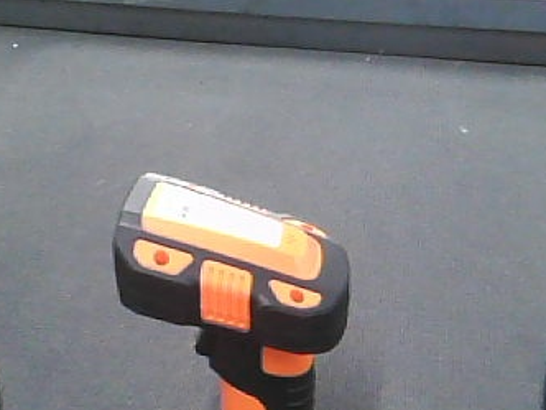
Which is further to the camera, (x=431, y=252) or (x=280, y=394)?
(x=431, y=252)

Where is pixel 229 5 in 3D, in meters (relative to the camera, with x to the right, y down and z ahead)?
(-0.052, -0.240, 0.976)

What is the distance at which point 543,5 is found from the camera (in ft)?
2.949

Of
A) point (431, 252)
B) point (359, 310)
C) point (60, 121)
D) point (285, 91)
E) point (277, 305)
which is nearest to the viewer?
point (277, 305)

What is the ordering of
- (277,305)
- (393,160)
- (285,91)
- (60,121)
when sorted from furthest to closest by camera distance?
(285,91), (60,121), (393,160), (277,305)

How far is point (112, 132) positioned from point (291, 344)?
509 millimetres

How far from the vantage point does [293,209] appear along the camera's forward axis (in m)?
0.681

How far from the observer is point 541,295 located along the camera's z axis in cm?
58.9

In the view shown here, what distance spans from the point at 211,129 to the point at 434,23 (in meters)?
0.309

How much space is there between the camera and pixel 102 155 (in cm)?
76.4

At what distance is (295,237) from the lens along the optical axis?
0.357 m

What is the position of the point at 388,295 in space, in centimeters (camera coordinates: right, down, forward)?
(8.4, 6.5, 58.9)

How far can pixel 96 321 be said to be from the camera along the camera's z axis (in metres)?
0.565

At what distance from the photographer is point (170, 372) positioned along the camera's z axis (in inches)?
20.58

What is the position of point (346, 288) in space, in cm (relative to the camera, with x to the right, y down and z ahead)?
(3.2, 3.6, 35.0)

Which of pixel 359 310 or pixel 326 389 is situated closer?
pixel 326 389

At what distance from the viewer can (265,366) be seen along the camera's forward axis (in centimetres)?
37.0

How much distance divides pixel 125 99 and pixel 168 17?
18.2 centimetres

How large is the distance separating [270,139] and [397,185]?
5.57 inches

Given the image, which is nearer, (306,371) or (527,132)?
(306,371)

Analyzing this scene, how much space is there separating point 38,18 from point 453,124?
55.2 cm

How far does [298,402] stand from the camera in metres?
0.388

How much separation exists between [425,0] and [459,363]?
0.519 meters
